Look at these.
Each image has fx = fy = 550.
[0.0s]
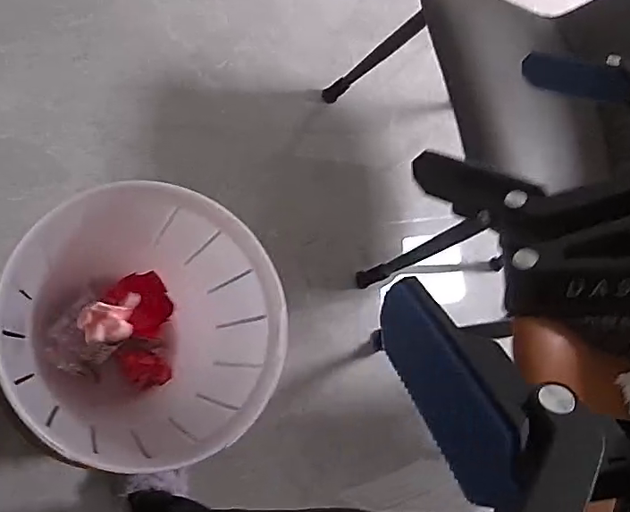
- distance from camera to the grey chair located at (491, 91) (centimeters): 83.8
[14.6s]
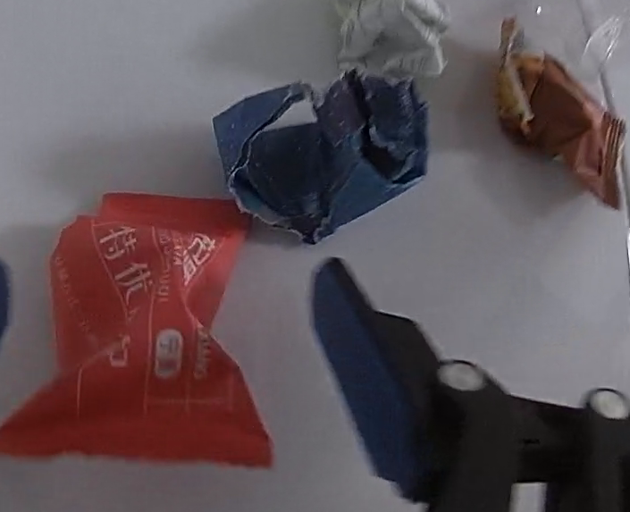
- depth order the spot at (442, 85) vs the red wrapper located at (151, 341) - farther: spot at (442, 85)
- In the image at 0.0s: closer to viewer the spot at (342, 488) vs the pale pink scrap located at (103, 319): pale pink scrap located at (103, 319)
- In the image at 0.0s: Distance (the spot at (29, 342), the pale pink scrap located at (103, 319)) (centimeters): 10.9
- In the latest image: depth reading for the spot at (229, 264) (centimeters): 13.2
